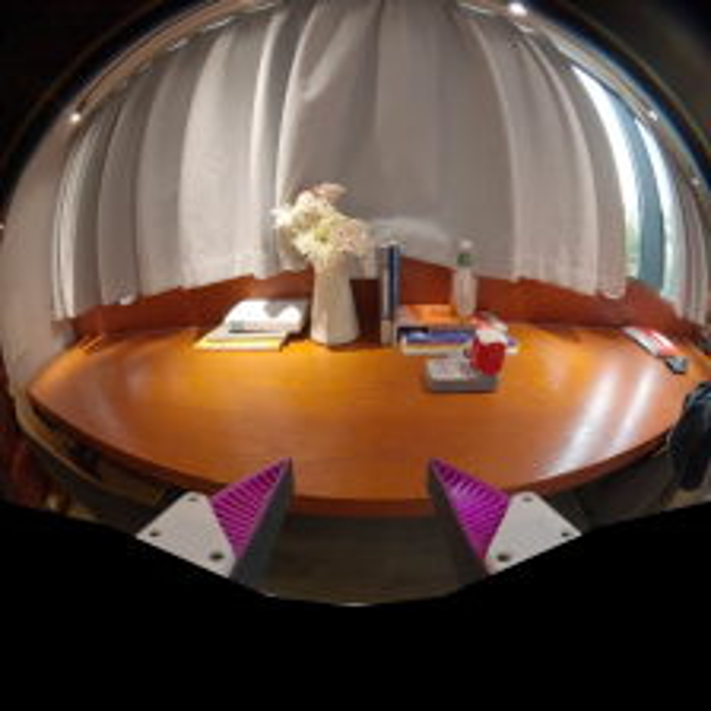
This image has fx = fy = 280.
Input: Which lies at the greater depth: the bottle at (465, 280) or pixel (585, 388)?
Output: bottle at (465, 280)
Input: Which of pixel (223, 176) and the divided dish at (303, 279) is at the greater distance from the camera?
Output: can't see any divided dish
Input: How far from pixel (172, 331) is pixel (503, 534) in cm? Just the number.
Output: 112.1
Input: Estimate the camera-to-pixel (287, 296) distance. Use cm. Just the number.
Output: 83.9
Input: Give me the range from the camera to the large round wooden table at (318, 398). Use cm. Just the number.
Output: 48.8
